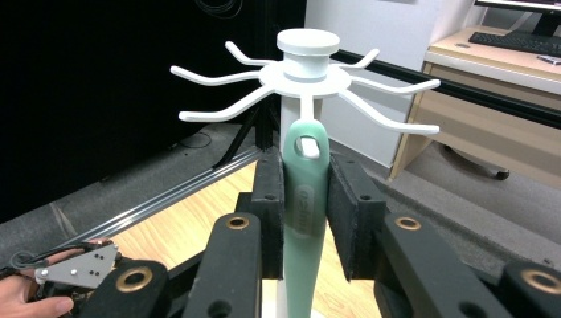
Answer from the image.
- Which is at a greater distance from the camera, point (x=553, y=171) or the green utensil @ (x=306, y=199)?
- point (x=553, y=171)
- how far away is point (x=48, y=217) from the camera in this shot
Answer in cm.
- 134.5 centimetres
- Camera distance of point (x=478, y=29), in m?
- 1.409 metres
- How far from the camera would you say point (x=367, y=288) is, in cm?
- 48.4 centimetres
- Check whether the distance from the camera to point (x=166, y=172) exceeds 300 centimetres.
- no
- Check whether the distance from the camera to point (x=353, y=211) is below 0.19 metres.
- yes
